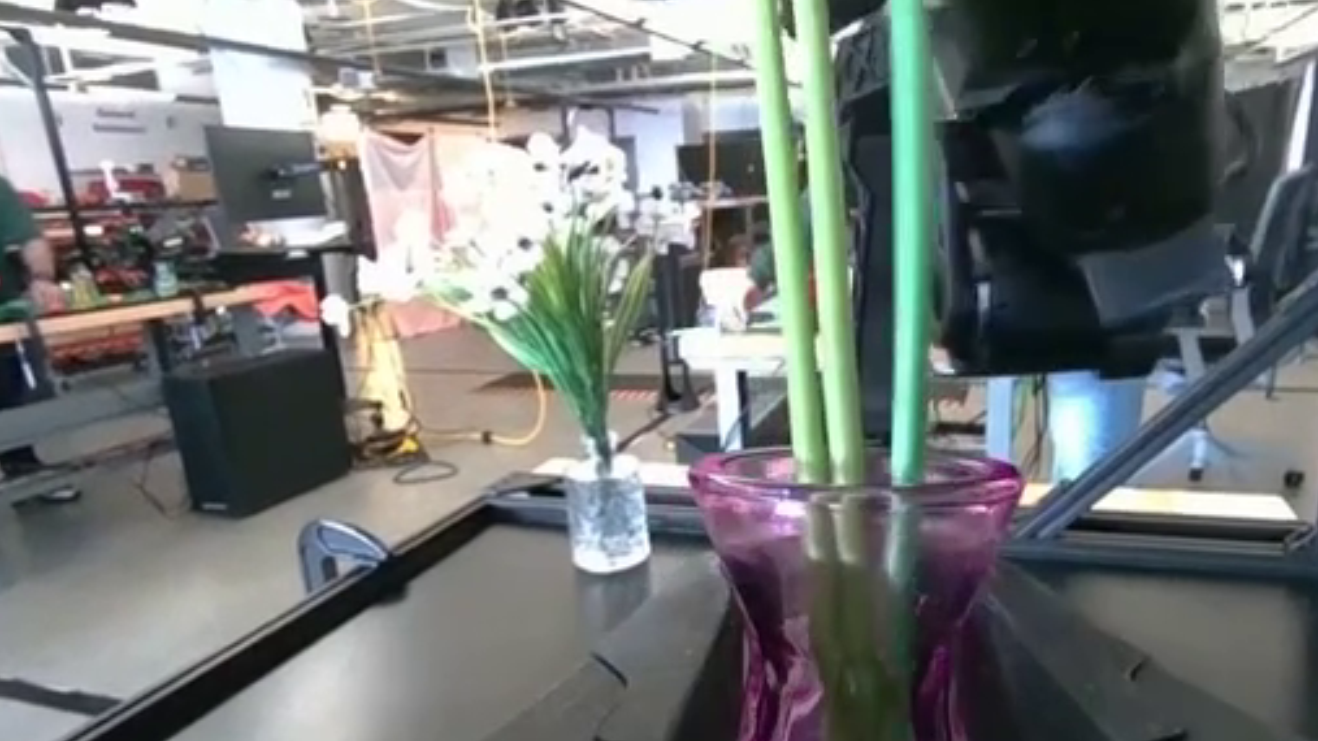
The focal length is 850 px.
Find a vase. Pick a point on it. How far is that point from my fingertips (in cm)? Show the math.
Where the fingertips would meet: pixel (850, 596), depth ≈ 11.0 cm
Vase: pixel (601, 484), depth ≈ 66.8 cm
Forward = object depth - fingertip depth = 66.8 - 11.0 = 55.8 cm
Right of the fingertips ≈ -14.5 cm
Down from the fingertips ≈ 0.9 cm
Total distance = √(forward² + right² + down²) = √(55.8² + (-14.5)² + 0.9²) = 57.7 cm
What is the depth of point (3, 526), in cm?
334.3
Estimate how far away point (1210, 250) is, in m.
0.216
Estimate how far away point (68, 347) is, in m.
3.313
